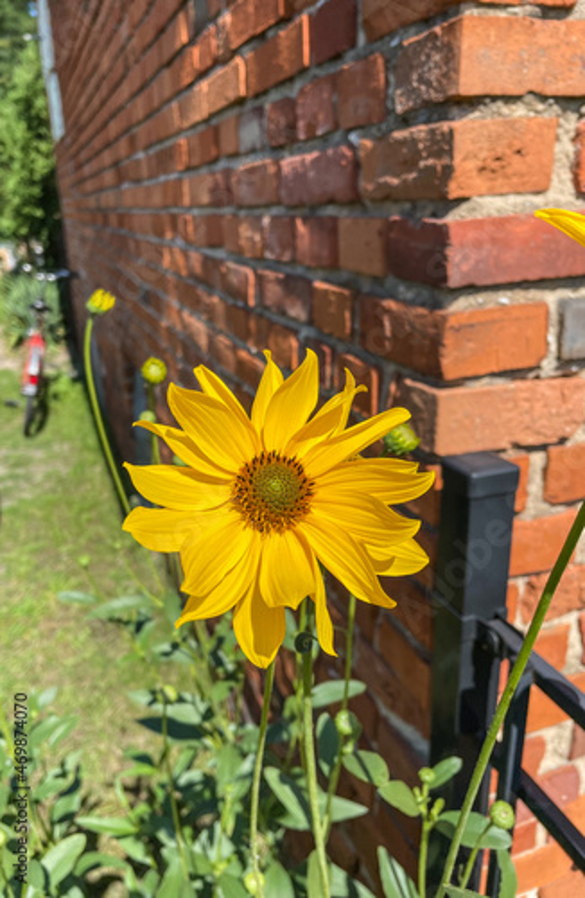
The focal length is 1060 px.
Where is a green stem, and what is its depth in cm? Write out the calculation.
Pixel: (343, 708)
Endpoints: (325, 843), (354, 597)
Span in the image = sqrt((354 - 325)**2 + (843 - 597)**2) = 248 px
Physical span ~ 9.1 cm
Distance = focal length * physical span / span in the image = 1060 * 9.1 / 248 = 38.9 cm
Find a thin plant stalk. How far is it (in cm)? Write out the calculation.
Pixel: (313, 774)
Endpoints: (304, 652), (323, 897)
Span in the image = sqrt((323 - 304)**2 + (897 - 652)**2) = 246 px
Physical span ~ 8.2 cm
Distance = focal length * physical span / span in the image = 1060 * 8.2 / 246 = 35.3 cm
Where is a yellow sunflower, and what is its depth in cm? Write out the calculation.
Pixel: (275, 501)
Endpoints: (128, 466), (426, 555)
Span in the image = sqrt((426 - 128)**2 + (555 - 466)**2) = 311 px
Physical span ~ 9.0 cm
Distance = focal length * physical span / span in the image = 1060 * 9.0 / 311 = 30.7 cm
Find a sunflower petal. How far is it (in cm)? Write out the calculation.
Pixel: (379, 480)
Endpoints: (320, 478), (433, 480)
Span in the image = sqrt((433 - 320)**2 + (480 - 478)**2) = 113 px
Physical span ~ 3.2 cm
Distance = focal length * physical span / span in the image = 1060 * 3.2 / 113 = 30.0 cm
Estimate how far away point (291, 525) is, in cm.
31.1
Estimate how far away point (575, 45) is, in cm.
36.5
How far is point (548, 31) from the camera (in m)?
0.361
